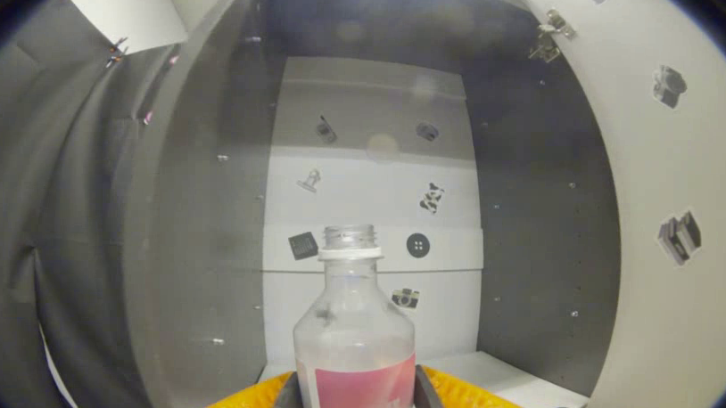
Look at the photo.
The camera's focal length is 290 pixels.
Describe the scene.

A clear plastic bottle without a cap stands upright between the gripper's fingers, in front of a cabinet-like space with grey side walls and a white back panel. Small greyscale pictures, including a camera and a button, are on the back panel, with more on the pale panel at right. Dark fabric hangs on the left.

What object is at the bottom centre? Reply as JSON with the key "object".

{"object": "bottle"}

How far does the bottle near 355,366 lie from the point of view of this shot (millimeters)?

about 95 mm

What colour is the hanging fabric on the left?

Dark grey

